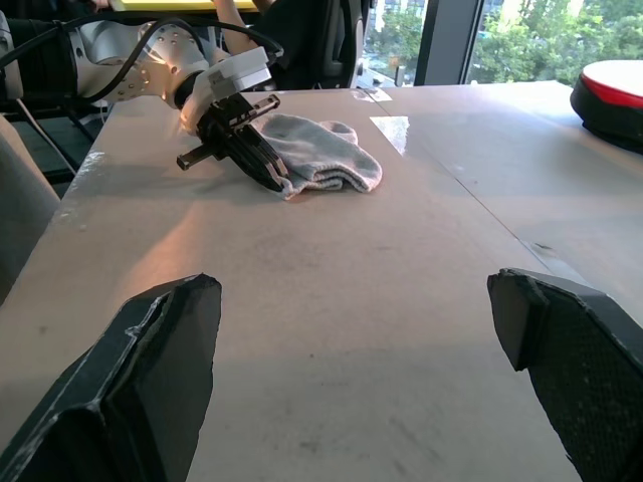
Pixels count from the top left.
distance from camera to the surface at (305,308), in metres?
about 0.255 m
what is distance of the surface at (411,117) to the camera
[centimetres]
about 55.0 cm
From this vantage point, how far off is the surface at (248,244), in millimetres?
about 309 mm
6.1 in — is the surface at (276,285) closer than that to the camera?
nope
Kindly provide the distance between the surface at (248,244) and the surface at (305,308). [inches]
about 3.2 in
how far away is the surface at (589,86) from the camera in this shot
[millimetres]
about 476 mm
